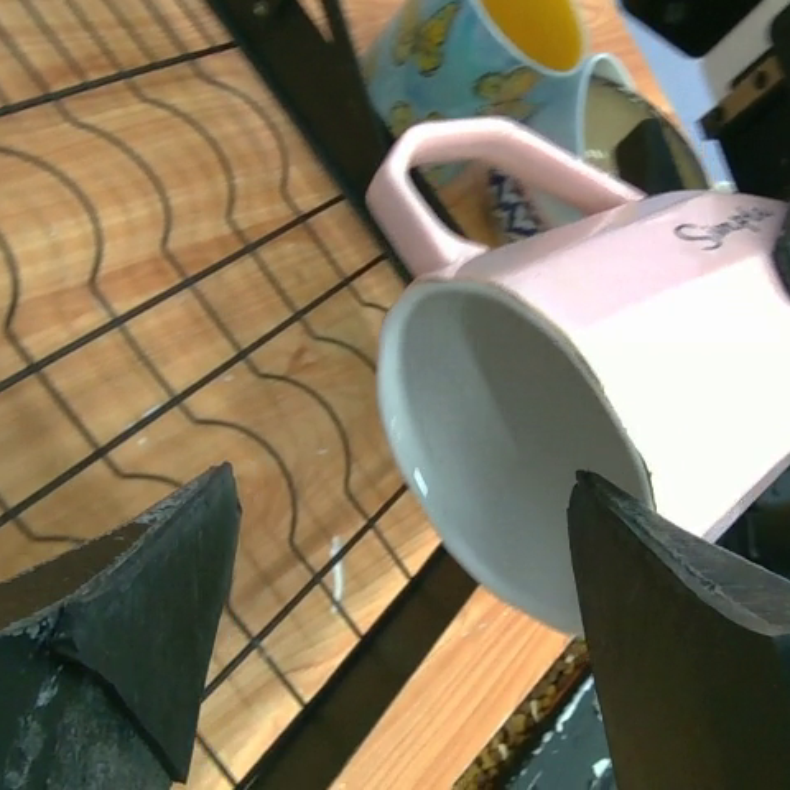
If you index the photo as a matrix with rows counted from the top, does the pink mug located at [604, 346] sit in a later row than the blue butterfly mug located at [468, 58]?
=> yes
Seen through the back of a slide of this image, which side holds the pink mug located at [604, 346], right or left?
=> left
